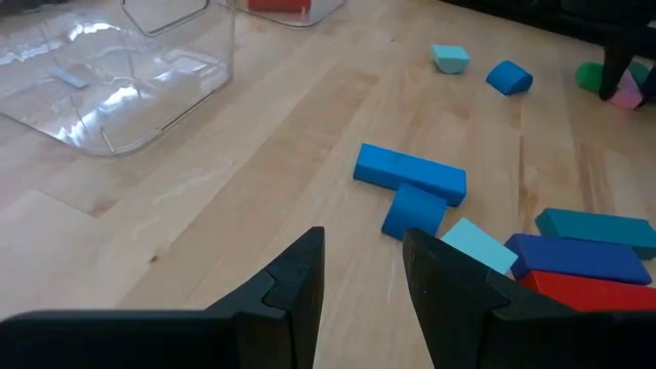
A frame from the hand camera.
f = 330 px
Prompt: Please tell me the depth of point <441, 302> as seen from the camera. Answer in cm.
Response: 7.6 cm.

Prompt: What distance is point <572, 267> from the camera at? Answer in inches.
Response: 7.4 in.

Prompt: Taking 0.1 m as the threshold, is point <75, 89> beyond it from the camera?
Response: Yep.

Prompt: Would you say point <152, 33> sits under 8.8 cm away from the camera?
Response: Nope.

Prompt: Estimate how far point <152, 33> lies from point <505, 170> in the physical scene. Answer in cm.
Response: 26.0 cm.

